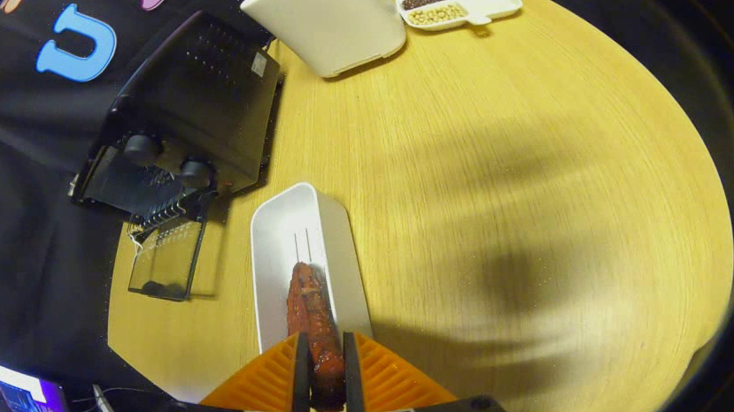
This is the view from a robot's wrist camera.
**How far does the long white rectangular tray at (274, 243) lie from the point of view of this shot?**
24.5 centimetres

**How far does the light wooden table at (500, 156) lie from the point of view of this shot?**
20.2 centimetres

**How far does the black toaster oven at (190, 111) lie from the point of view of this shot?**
23.3 centimetres

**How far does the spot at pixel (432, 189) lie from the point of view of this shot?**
22.1 centimetres

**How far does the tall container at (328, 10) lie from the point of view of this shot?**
21.8 centimetres

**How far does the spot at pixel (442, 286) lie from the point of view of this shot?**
19.0 centimetres

